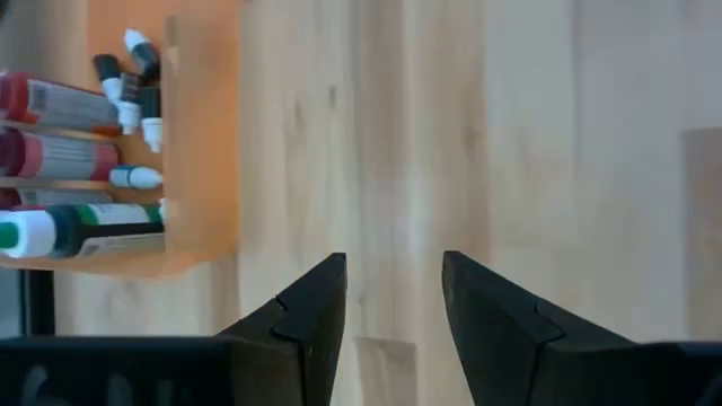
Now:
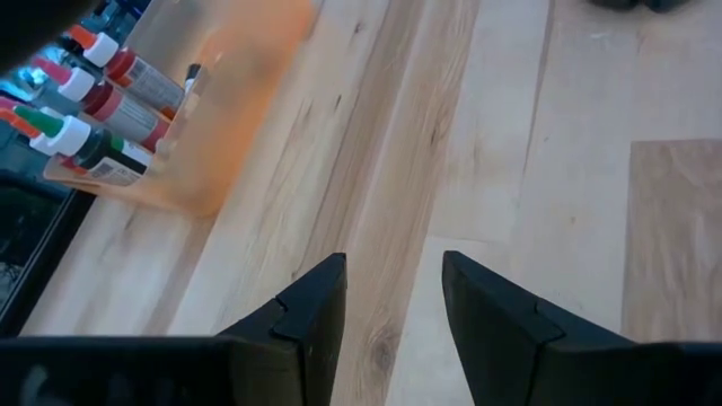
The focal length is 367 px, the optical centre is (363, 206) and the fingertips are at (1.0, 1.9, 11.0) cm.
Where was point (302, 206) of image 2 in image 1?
[340, 224]
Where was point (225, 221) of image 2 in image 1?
[252, 252]
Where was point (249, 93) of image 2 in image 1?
[214, 89]
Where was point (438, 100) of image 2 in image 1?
[461, 92]
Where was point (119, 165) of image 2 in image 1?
[105, 239]
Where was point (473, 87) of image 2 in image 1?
[499, 71]
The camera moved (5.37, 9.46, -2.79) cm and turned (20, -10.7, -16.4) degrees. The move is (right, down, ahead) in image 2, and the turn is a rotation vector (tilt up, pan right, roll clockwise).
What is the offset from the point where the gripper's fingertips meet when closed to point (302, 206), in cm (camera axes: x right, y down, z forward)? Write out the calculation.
In image 1: (340, 224)
Lens distortion: small
Without the rotation = (340, 224) rotated by (-20, 10.7, 16.4) degrees = (385, 361)
Shift in y = 361 - 206 = 155 px
Pixels from centre = 361 - 206 = 155 px
Depth = (focal length * move down - pixels from centre * move ahead) / shift = (367 * 9.46 - 155 * (-2.79)) / 155 = (3471.82 - (-432.45)) / 155 = 3904.27 / 155 = 25.2 cm
Right of the camera = (x - centre x) * depth / focal length = (302 - 363) * 25.2 / 367 = -4.2 cm
Down from the camera = (y - centre y) * depth / focal length = (206 - 206) * 25.2 / 367 = 0.0 cm
Offset = (right, down, depth) - fingertips = (-4.2, 0.0, 25.2) - (1.0, 1.9, 11.0) = (-5.2, -1.9, 14.2) cm
Is that point where the fingertips would close? no
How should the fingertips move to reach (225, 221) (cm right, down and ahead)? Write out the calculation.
In image 1: (252, 252)
Lens distortion: small
Without the rotation = (252, 252) rotated by (-20, 10.7, 16.4) degrees = (289, 360)
Shift in y = 360 - 221 = 139 px
Pixels from centre = 360 - 206 = 154 px
Depth = (focal length * move down - pixels from centre * move ahead) / shift = (367 * 9.46 - 154 * (-2.79)) / 139 = (3471.82 - (-429.66)) / 139 = 3901.48 / 139 = 28.1 cm
Right of the camera = (x - centre x) * depth / focal length = (225 - 363) * 28.1 / 367 = -10.6 cm
Down from the camera = (y - centre y) * depth / focal length = (221 - 206) * 28.1 / 367 = 1.1 cm
Offset = (right, down, depth) - fingertips = (-10.6, 1.1, 28.1) - (1.0, 1.9, 11.0) = (-11.6, -0.8, 17.1) cm
Is that point where the fingertips would close? no
